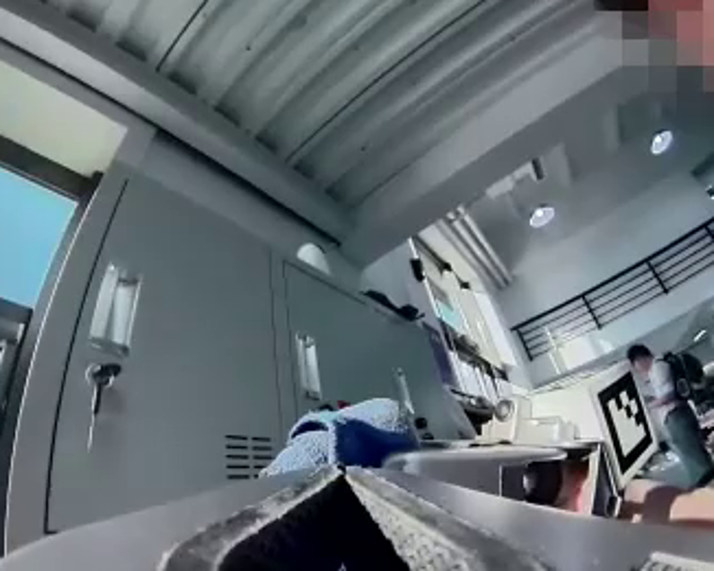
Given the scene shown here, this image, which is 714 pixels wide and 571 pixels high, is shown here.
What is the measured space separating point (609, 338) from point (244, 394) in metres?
7.04

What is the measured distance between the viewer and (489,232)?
6.29 m

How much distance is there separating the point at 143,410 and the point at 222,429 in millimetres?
92

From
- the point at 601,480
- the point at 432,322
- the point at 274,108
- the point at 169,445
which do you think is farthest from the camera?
the point at 432,322

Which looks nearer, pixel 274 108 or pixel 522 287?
pixel 274 108

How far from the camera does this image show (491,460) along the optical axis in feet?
0.47

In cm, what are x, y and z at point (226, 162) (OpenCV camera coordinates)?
(-55.5, -53.7, 133.1)

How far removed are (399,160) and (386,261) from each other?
2.784 ft

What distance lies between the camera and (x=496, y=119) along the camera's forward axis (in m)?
1.48

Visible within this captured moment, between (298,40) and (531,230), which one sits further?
(531,230)

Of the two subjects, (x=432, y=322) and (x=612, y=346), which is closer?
(x=432, y=322)

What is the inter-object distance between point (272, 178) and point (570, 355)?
6407 millimetres

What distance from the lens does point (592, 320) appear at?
562.4 cm

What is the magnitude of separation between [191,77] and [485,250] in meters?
5.74

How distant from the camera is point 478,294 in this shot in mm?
5985

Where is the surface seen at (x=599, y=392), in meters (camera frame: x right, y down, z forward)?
(0.144, 0.061, 0.167)

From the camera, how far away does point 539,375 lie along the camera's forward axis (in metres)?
5.83

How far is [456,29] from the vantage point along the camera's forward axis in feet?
4.00

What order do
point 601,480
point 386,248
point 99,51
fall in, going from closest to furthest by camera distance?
1. point 601,480
2. point 99,51
3. point 386,248

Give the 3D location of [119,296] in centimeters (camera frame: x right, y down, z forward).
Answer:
(-25.9, 0.9, 31.2)

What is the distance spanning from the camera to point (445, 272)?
566.2cm

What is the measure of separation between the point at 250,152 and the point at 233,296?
1149 mm

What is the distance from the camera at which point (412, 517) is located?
7.2 centimetres
